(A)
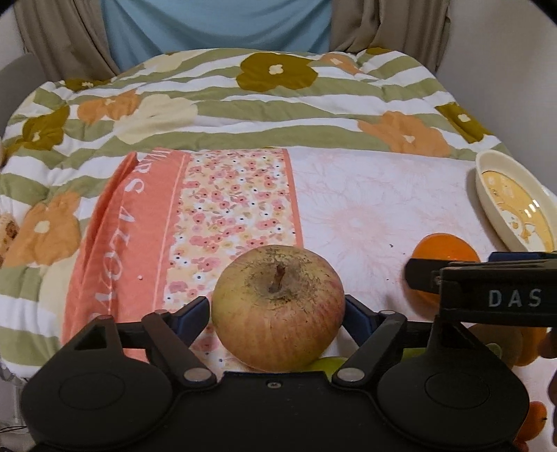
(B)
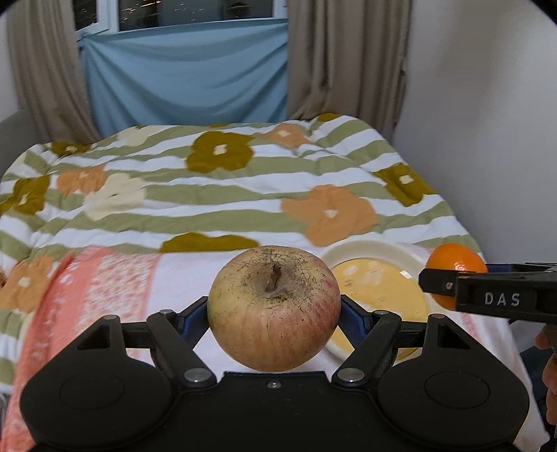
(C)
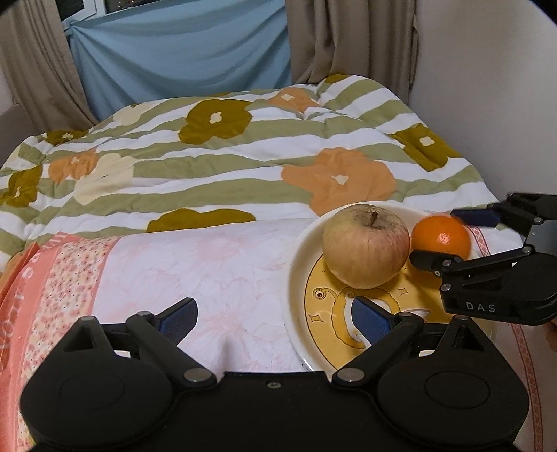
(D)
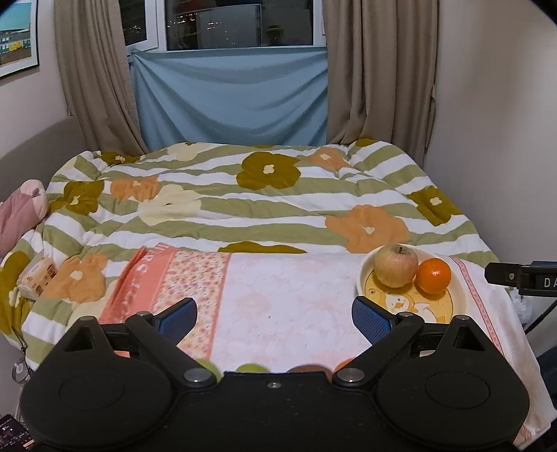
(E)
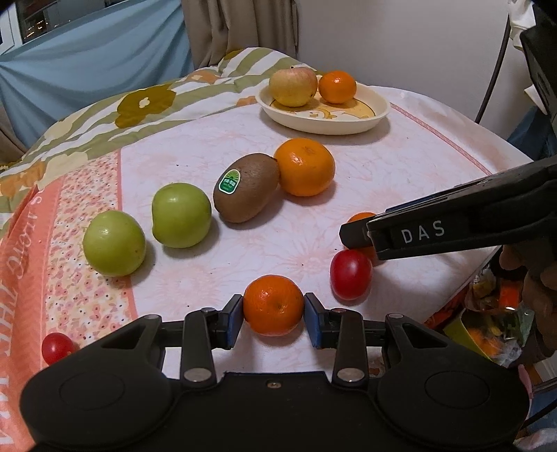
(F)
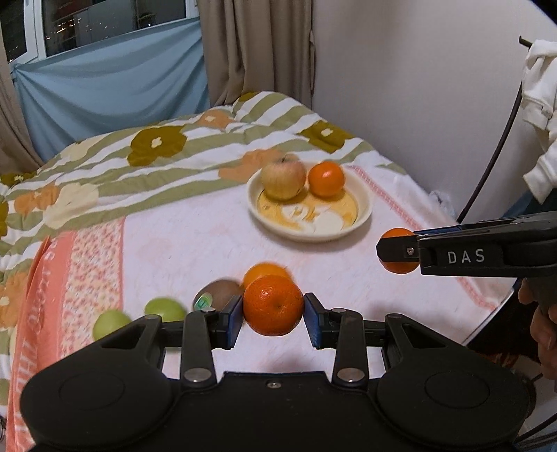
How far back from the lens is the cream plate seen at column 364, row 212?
37.4 cm

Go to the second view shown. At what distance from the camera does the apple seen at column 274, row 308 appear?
11.0 cm

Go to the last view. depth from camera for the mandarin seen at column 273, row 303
13.3 cm

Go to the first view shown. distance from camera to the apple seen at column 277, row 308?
11.0 cm

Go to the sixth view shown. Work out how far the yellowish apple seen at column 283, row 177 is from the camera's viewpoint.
37.9 cm

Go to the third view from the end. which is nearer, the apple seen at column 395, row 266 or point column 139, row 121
The apple seen at column 395, row 266

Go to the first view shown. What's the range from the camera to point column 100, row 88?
76.4 cm

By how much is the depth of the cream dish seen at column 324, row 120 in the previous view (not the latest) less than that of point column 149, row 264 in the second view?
8.5 cm

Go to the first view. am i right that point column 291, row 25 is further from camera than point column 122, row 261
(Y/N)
Y

